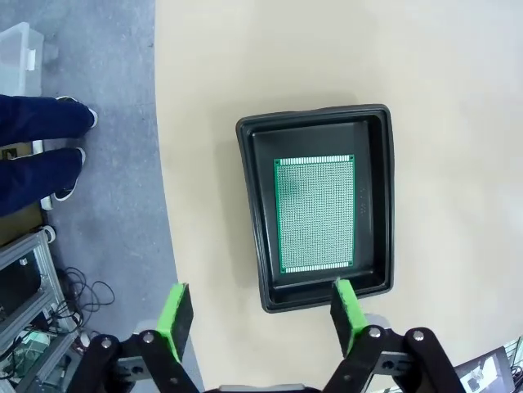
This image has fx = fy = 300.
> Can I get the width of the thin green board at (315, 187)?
roughly 7.9 cm
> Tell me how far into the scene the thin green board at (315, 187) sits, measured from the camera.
The camera is 28.3 cm from the thin green board at (315, 187).
